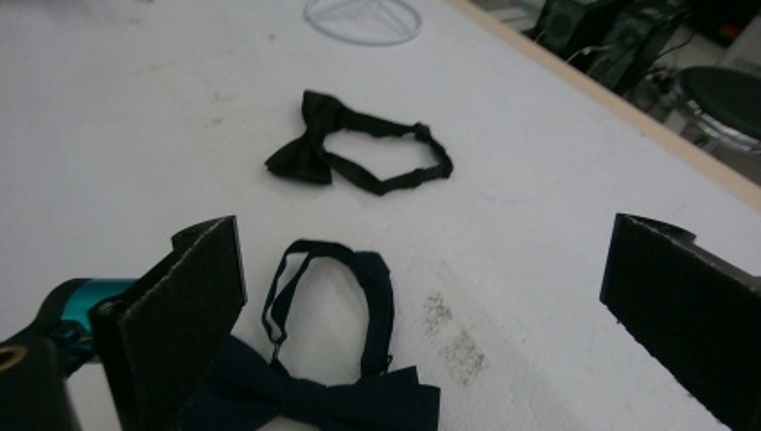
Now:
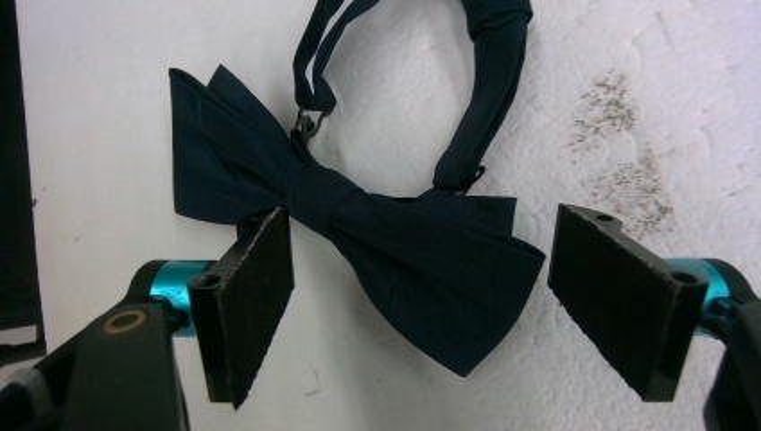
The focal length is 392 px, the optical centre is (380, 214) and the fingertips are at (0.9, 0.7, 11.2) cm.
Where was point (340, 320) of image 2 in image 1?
out of view
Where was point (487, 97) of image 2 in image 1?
[379, 316]
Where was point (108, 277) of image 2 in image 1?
out of view
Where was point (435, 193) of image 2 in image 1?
[367, 377]
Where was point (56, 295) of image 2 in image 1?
out of view
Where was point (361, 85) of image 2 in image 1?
[298, 321]
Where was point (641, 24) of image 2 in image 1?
[437, 266]
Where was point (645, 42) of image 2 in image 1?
[442, 275]
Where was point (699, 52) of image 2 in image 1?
[466, 276]
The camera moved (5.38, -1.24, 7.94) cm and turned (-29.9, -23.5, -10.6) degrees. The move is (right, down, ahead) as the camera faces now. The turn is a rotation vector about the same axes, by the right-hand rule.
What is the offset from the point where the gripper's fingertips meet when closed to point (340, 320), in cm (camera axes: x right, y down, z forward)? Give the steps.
In image 1: out of view, so can't triangulate
Depth by eye ≈ 12.7 cm
Right of the camera = (x - centre x) × depth / focal length = (340 - 380) × 12.7 / 392 = -1.3 cm
Down from the camera = (y - centre y) × depth / focal length = (320 - 214) × 12.7 / 392 = 3.4 cm
From the fingertips = (right, down, depth) - fingertips = (-1.3, 3.4, 12.7) - (0.9, 0.7, 11.2) = (-2.2, 2.7, 1.5) cm
Between the fingers? no
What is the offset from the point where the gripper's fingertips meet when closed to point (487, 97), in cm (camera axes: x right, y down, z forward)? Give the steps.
In image 1: (379, 316)
Lens distortion: small
Without the rotation = (379, 316) rotated by (29.9, 23.5, 10.6) degrees = (552, 119)
Parallax in x = 552 - 487 = 65 px
Pixels from centre = 552 - 380 = 172 px
Depth = (focal length × move right - pixels from centre × move ahead) / parallax = (392 × 5.38 - 172 × 7.94) / 65 = (2108.96 - 1365.68) / 65 = 743.28 / 65 = 11.4 cm
Right of the camera = (x - centre x) × depth / focal length = (487 - 380) × 11.4 / 392 = 3.1 cm
Down from the camera = (y - centre y) × depth / focal length = (97 - 214) × 11.4 / 392 = -3.4 cm
From the fingertips = (right, down, depth) - fingertips = (3.1, -3.4, 11.4) - (0.9, 0.7, 11.2) = (2.2, -4.1, 0.2) cm
Between the fingers? no
